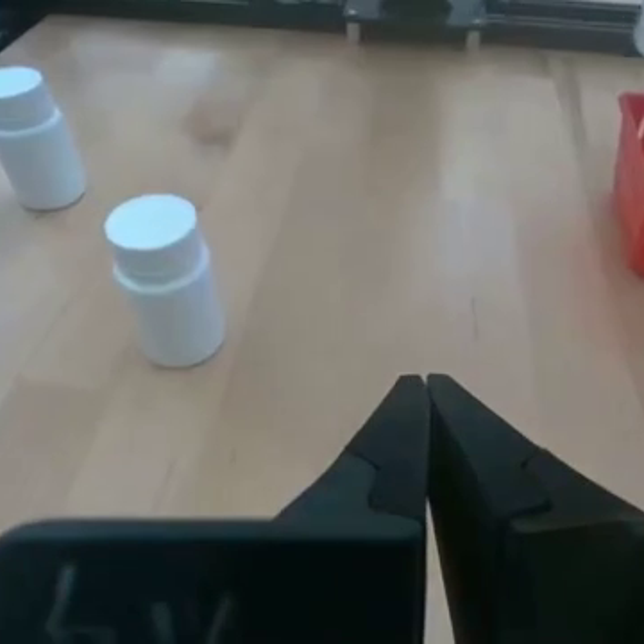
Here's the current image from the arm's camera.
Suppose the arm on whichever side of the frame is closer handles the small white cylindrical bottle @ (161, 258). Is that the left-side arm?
Yes.
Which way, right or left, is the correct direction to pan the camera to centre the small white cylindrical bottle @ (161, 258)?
Left.
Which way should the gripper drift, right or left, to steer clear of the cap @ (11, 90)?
Right.
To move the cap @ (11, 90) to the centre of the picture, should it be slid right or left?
Right.
